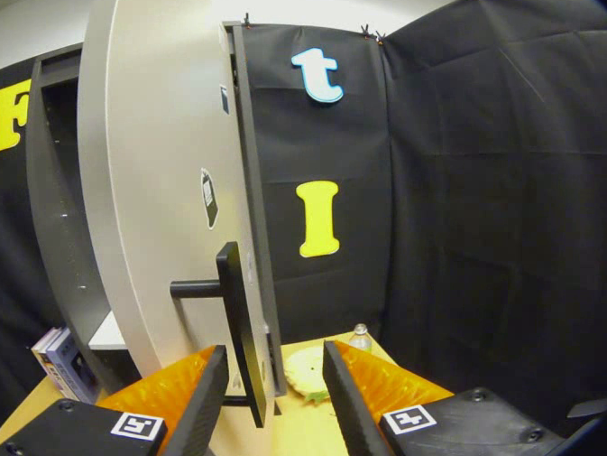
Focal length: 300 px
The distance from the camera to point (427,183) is 94.9 centimetres.
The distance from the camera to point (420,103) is 89.0 centimetres.
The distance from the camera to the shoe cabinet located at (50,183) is 38.2 centimetres.
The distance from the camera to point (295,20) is 92.4 centimetres.
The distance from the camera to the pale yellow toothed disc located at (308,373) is 67.3 centimetres.
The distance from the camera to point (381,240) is 113.3 centimetres.
